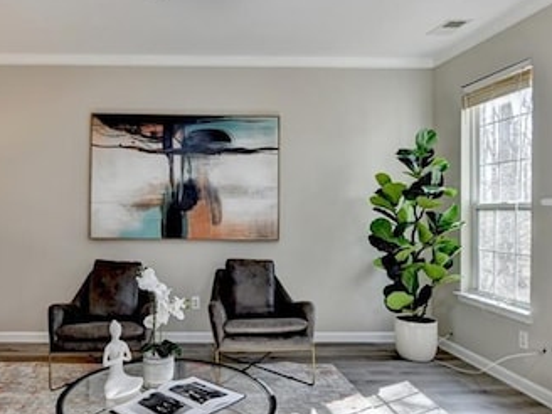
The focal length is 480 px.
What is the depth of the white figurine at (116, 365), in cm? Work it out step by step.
Opposite edges: (115, 319), (119, 399)
Physical span ~ 38.9 cm
Apparent span = sqrt((119 - 115)**2 + (399 - 319)**2) = 80 px
Depth = focal length * physical span / apparent span = 480 * 38.9 / 80 = 233.4 cm
